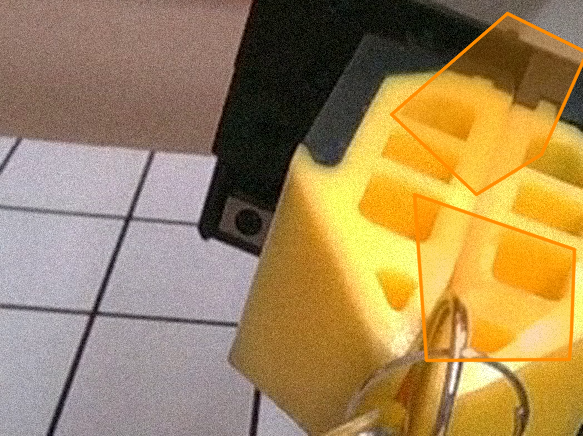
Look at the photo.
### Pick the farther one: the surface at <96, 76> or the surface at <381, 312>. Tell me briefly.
The surface at <96, 76> sits farther back.

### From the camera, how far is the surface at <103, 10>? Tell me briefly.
Roughly 69.2 centimetres.

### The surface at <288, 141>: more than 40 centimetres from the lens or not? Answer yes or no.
no

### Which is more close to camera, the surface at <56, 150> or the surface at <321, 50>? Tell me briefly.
That would be the surface at <321, 50>.

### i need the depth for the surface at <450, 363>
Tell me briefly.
Roughly 9.4 centimetres from the viewpoint.

